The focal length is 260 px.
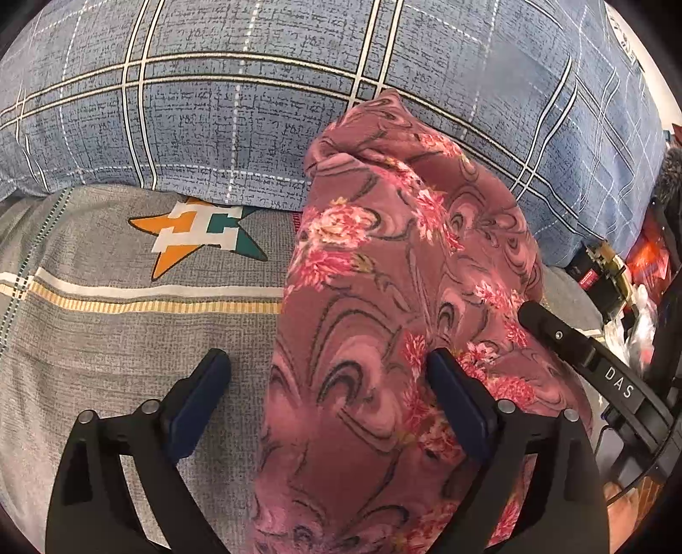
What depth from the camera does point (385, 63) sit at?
12.2 centimetres

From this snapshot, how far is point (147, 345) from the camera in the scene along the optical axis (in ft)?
0.337

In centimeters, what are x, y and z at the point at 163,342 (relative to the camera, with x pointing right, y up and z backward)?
(-8.1, -3.1, -10.7)

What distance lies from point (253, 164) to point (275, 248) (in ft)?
0.224

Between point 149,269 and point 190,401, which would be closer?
point 190,401

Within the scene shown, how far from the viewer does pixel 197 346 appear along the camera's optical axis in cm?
11.1

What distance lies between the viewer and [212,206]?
0.173 m

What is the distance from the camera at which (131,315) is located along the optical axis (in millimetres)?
107

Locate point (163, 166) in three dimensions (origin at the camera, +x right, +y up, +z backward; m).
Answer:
(-0.129, 0.087, -0.159)

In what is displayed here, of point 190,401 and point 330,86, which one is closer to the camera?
point 190,401

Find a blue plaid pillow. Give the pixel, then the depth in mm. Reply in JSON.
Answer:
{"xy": [256, 107], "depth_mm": 138}

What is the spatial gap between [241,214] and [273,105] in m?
0.079

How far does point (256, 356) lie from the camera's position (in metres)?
0.118

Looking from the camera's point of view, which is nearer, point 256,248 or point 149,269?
point 149,269

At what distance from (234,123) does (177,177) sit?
0.211 feet

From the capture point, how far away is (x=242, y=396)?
105 millimetres

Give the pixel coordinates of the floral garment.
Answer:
(384, 298)

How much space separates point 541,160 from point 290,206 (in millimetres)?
232

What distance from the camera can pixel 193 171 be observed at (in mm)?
169
